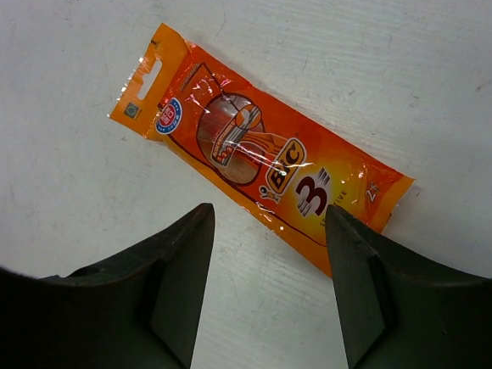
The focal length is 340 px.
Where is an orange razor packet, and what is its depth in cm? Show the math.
Position in the image: (274, 160)
Endpoints: (228, 195), (286, 104)
Apparent size = √((286 - 228)² + (195 - 104)²) = 108 px
Physical size ≈ 6.7 cm
Distance = focal length · physical size / apparent size = 340 · 6.7 / 108 = 21.1 cm
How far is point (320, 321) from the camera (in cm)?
20.2
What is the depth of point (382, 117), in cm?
20.0
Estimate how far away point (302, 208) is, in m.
0.192
